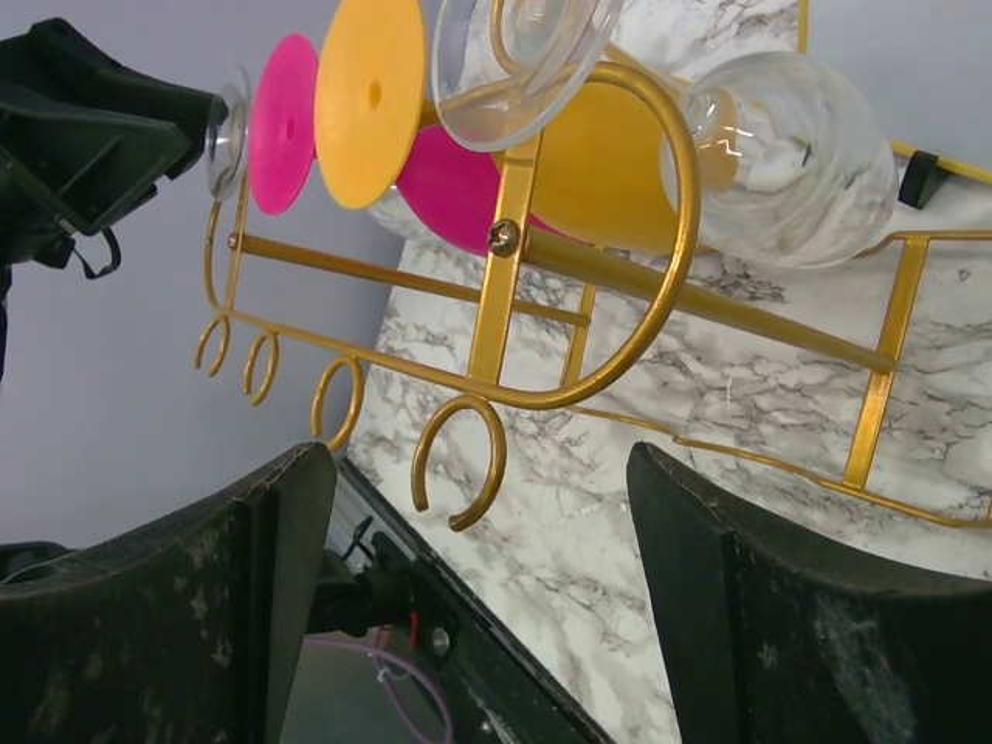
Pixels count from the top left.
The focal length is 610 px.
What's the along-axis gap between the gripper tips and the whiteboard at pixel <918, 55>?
260 mm
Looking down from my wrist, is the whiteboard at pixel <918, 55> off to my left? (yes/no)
No
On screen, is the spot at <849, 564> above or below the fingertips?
Below
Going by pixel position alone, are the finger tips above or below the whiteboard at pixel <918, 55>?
Below
